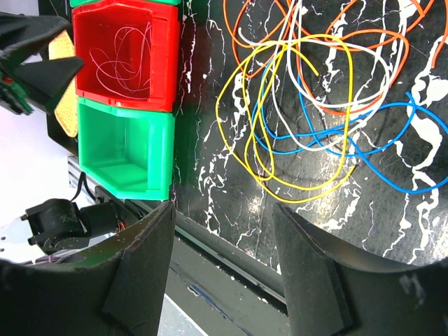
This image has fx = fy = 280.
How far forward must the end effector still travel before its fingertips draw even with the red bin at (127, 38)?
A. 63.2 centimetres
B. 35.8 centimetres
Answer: B. 35.8 centimetres
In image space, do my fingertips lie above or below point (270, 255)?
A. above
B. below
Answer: A. above
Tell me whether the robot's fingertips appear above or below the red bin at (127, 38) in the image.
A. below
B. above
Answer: A. below
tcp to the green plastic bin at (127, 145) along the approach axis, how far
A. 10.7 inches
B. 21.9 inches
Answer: A. 10.7 inches
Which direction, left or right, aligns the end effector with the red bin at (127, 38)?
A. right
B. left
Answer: B. left
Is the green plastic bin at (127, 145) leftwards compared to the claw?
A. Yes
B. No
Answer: A. Yes
